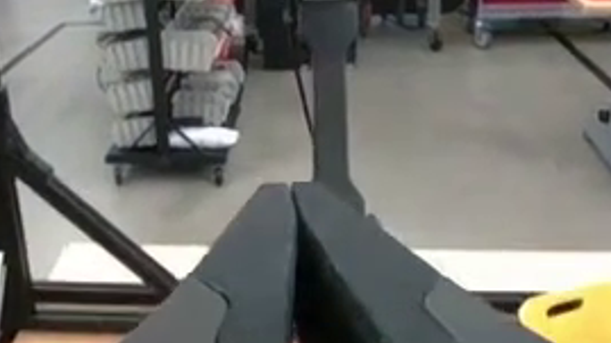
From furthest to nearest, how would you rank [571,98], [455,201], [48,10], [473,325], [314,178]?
[48,10], [571,98], [455,201], [314,178], [473,325]

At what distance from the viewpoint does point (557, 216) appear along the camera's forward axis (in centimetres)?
267.2

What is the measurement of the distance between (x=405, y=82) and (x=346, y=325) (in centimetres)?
391.8

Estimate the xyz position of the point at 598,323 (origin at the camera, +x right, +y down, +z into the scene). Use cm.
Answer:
(28.3, 14.5, 77.7)

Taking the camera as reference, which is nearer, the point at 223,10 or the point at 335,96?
the point at 335,96

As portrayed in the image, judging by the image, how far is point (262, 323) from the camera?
66mm

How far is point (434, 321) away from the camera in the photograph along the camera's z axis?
2.68 inches

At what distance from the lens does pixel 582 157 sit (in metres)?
3.098

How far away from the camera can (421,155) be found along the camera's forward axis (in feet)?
10.294

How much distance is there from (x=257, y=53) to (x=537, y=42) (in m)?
1.686

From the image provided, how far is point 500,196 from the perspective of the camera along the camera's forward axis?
281.0cm

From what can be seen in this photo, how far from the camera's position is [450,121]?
3.448 m

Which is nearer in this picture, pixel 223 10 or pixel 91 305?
pixel 91 305

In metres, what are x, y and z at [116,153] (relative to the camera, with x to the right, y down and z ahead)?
(-0.746, -0.072, 2.828)

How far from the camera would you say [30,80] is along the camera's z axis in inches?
151.50

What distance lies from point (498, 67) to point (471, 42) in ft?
1.481

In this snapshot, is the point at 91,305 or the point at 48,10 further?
the point at 48,10

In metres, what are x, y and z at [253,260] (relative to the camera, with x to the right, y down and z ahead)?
(-0.006, 0.009, 0.079)

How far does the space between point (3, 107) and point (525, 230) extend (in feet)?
7.082

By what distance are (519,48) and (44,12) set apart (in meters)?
3.091

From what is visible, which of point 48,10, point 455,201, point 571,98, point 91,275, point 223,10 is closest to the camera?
point 91,275

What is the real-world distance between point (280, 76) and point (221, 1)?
0.956 meters

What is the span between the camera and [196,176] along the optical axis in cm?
280.9
